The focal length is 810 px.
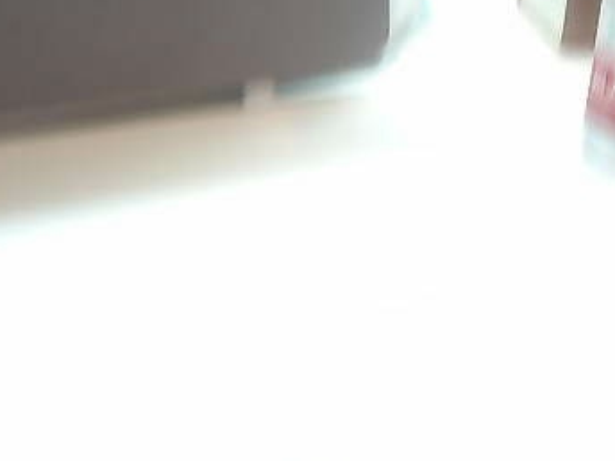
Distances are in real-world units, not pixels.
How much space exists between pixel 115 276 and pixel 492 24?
41.9cm

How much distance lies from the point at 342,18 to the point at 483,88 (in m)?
0.125

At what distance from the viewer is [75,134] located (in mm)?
614

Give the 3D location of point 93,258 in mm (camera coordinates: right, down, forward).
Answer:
(-126, 16, 500)

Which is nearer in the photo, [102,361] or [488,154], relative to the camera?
[102,361]

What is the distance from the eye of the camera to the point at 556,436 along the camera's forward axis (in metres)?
0.370

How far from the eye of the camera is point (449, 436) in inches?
14.80

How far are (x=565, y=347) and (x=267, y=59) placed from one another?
0.321 m

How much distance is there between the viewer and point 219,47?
599 mm

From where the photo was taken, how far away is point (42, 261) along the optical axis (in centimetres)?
50.3

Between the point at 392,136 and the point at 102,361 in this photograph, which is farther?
the point at 392,136

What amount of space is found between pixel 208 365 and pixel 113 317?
2.70 inches

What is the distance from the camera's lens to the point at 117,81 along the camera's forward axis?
0.601 meters

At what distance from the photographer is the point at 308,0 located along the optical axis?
0.587 m

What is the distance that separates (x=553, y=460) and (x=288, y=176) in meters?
0.268

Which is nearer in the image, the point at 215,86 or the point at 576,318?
the point at 576,318

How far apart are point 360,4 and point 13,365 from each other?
0.342 metres

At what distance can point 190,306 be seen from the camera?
461 millimetres

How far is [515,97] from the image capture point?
0.616 m

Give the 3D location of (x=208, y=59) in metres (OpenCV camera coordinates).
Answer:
(-0.073, -0.126, 0.604)

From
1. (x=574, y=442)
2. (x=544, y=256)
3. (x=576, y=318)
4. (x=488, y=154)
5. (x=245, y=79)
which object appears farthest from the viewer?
(x=245, y=79)

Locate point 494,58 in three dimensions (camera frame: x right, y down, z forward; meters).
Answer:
(0.157, -0.145, 0.668)

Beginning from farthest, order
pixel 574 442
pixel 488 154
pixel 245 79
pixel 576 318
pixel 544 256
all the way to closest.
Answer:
1. pixel 245 79
2. pixel 488 154
3. pixel 544 256
4. pixel 576 318
5. pixel 574 442
